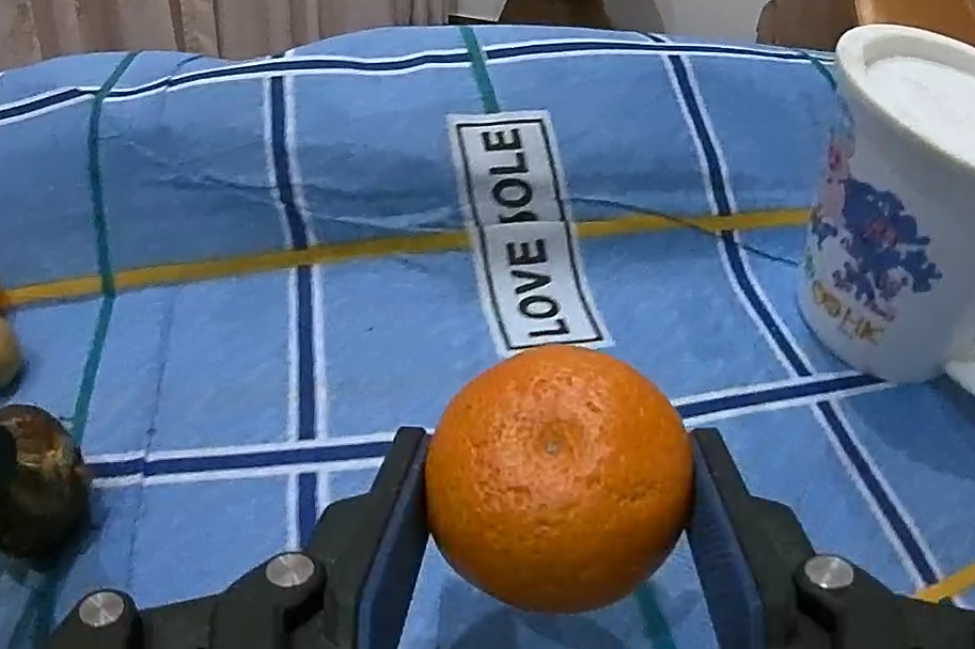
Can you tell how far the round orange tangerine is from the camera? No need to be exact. 95 millimeters
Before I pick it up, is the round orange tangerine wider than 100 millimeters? No
